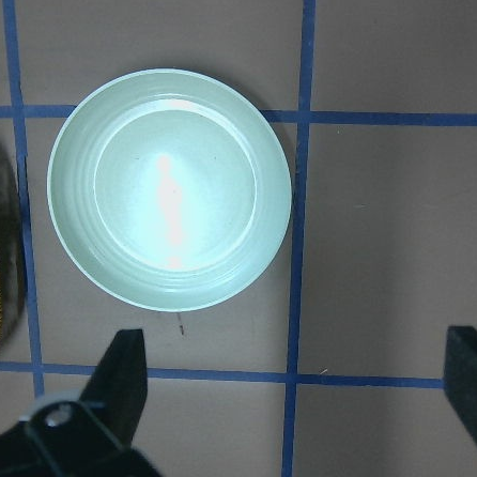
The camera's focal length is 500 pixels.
Ignore everything else; how wide is the pale mint-green plate at (170, 188)? Use a full sentence. -> From the image, the width of the pale mint-green plate at (170, 188) is estimated at 197 mm.
